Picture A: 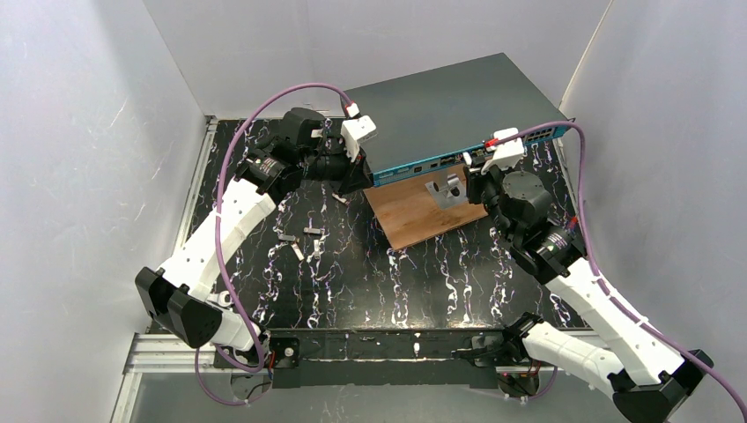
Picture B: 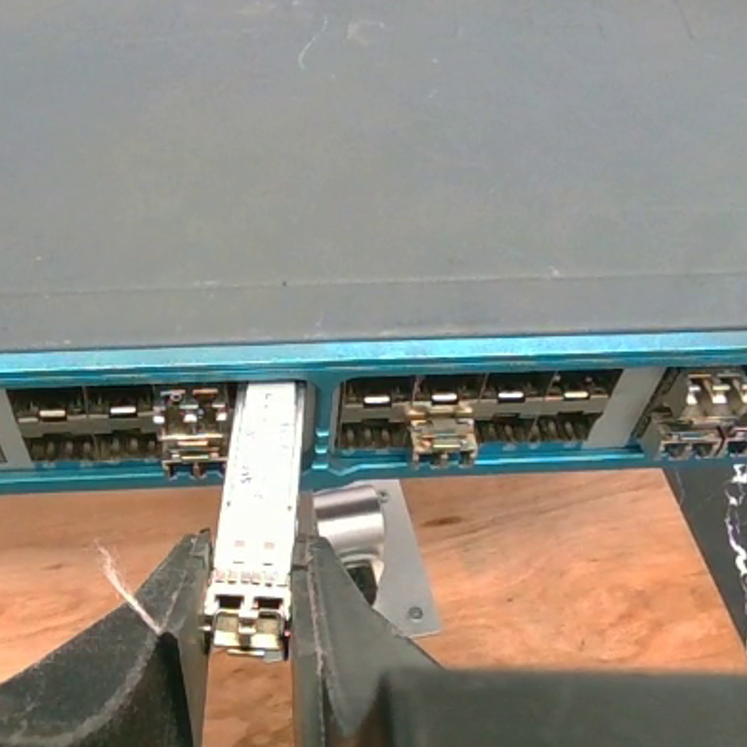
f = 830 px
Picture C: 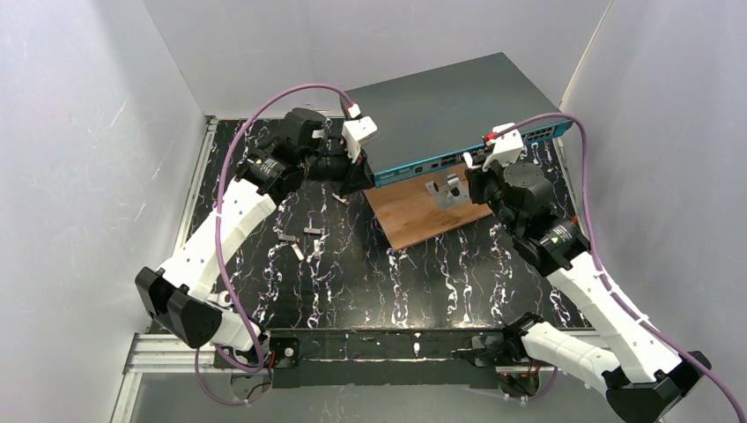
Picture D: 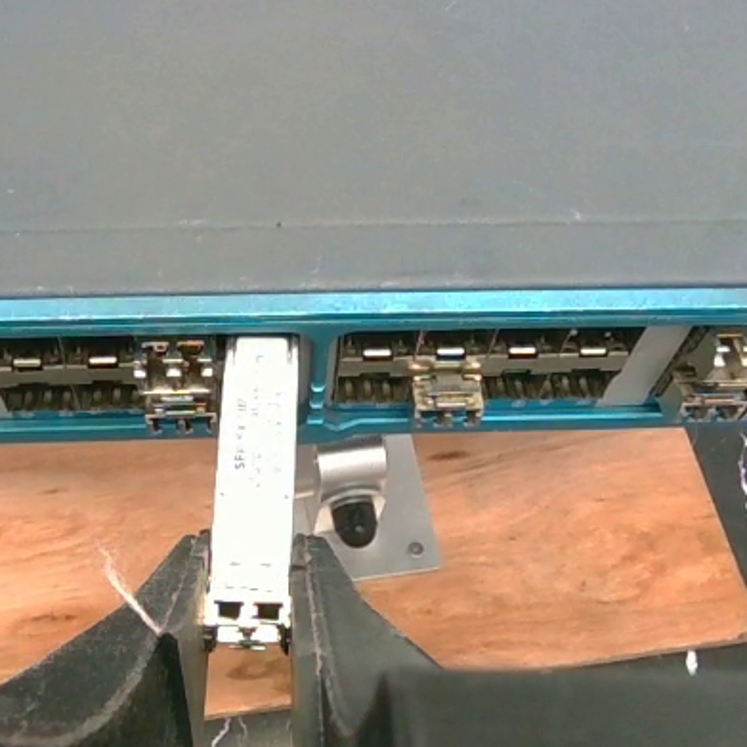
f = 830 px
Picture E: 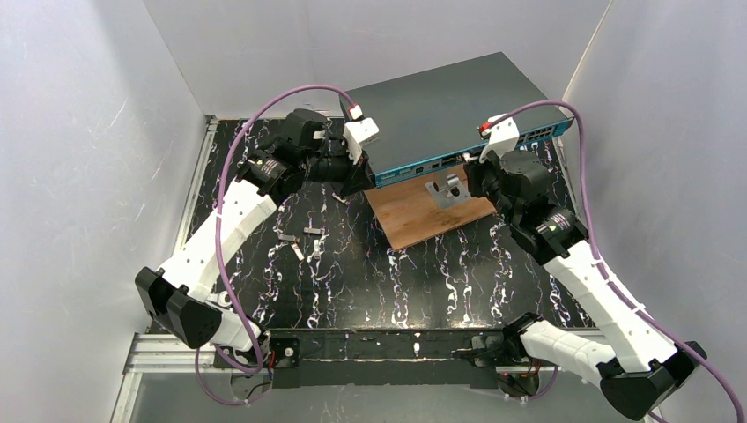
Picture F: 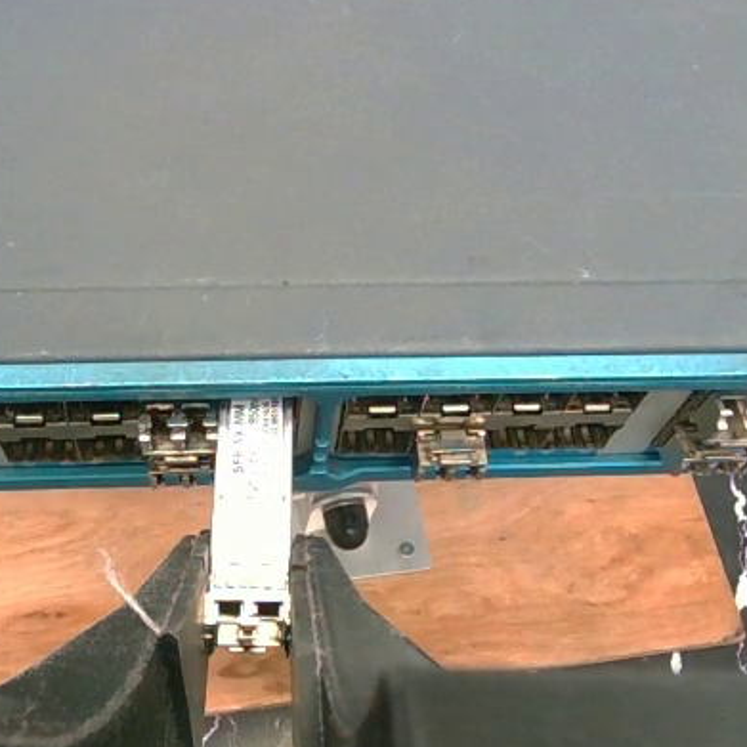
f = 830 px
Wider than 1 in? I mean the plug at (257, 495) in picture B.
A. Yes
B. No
B
